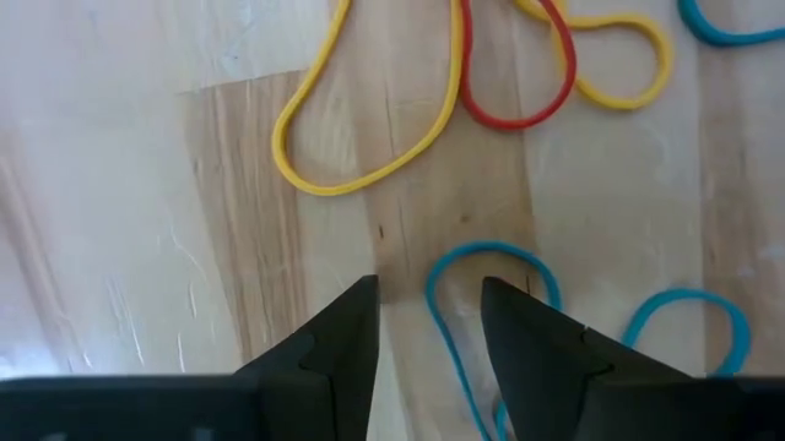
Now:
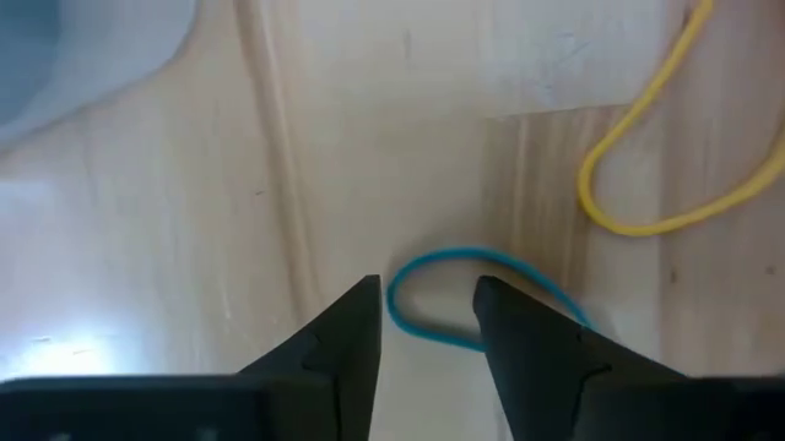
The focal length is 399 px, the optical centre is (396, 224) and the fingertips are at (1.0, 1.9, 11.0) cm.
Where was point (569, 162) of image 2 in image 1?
[266, 130]
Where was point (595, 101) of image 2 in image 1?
[279, 67]
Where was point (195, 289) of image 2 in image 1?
out of view
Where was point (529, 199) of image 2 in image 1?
[237, 170]
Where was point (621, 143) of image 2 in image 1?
[307, 105]
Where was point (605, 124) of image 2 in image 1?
[292, 89]
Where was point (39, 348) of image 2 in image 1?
out of view
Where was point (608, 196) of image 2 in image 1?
[305, 158]
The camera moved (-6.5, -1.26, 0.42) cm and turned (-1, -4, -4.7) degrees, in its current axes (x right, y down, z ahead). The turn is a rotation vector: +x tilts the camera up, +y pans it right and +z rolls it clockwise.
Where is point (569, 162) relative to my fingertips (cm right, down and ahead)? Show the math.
Match in image 1: (266, 130)
Lens distortion: small
With the camera's turn undone = (266, 130) rotated by (1, 4, 4.7) degrees = (304, 115)
Disparity in x = 304 - 569 = -265 px
Pixels from centre = 304 - 396 = -92 px
Depth = (focal length * move right - pixels from centre * move ahead) / disparity = (399 * (-6.5) - (-92) * 0.42) / (-265) = (-2593.5 - (-38.64)) / (-265) = -2554.86 / (-265) = 9.6 cm
Right of the camera = (x - centre x) * depth / focal length = (569 - 396) * 9.6 / 399 = 4.2 cm
Down from the camera = (y - centre y) * depth / focal length = (162 - 224) * 9.6 / 399 = -1.5 cm
From the fingertips = (right, down, depth) - fingertips = (4.2, -1.5, 9.6) - (1.0, 1.9, 11.0) = (3.2, -3.4, -1.4) cm
If I closed now, would that point be between the fingertips? no
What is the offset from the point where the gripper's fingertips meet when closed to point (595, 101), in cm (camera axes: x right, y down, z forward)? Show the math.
Match in image 1: (279, 67)
Lens distortion: small
With the camera's turn undone = (279, 67) rotated by (1, 4, 4.7) degrees = (321, 54)
Disparity in x = 321 - 595 = -274 px
Pixels from centre = 321 - 396 = -75 px
Depth = (focal length * move right - pixels from centre * move ahead) / disparity = (399 * (-6.5) - (-75) * 0.42) / (-274) = (-2593.5 - (-31.5)) / (-274) = -2562 / (-274) = 9.4 cm
Right of the camera = (x - centre x) * depth / focal length = (595 - 396) * 9.4 / 399 = 4.7 cm
Down from the camera = (y - centre y) * depth / focal length = (101 - 224) * 9.4 / 399 = -2.9 cm
From the fingertips = (right, down, depth) - fingertips = (4.7, -2.9, 9.4) - (1.0, 1.9, 11.0) = (3.7, -4.8, -1.6) cm
If I closed now, would that point be between the fingertips? no
